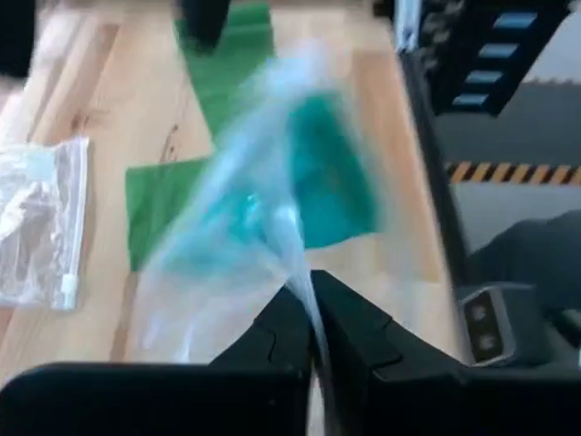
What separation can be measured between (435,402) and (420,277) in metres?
0.271

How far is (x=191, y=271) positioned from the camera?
11.44 inches

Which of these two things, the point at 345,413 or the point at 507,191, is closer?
the point at 345,413

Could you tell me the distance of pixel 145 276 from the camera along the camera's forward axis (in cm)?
28.7

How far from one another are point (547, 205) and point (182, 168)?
1.330m

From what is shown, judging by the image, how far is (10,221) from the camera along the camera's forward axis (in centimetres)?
29.9

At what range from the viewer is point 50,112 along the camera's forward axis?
369 millimetres

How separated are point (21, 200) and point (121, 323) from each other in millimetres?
143

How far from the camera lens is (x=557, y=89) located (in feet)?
5.135

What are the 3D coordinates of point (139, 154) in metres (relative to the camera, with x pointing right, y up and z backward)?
(-0.137, 0.057, -0.347)

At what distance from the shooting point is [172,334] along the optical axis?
0.265m

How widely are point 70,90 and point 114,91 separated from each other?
0.149 feet

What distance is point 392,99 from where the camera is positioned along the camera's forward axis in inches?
15.71

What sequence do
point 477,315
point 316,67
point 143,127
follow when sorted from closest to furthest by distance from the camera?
1. point 477,315
2. point 143,127
3. point 316,67

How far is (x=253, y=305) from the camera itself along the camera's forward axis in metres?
0.279

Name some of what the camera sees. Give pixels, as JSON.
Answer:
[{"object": "clear plastic bag", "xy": [242, 242]}, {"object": "green bandage roll", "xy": [329, 170]}]

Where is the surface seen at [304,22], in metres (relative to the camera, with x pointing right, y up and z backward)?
(0.016, 0.230, -0.462)

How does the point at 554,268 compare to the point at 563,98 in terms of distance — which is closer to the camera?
the point at 554,268
